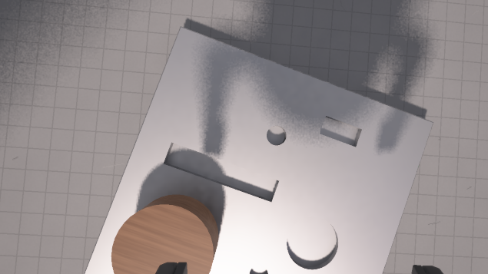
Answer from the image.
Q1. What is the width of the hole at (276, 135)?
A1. 0.8 cm

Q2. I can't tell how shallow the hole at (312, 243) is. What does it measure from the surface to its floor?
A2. 0.4 cm

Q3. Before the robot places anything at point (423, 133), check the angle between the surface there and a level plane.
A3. 0°

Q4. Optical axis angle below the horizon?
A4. 89°

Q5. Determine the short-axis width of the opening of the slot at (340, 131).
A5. 0.8 cm

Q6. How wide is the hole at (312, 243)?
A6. 2.2 cm

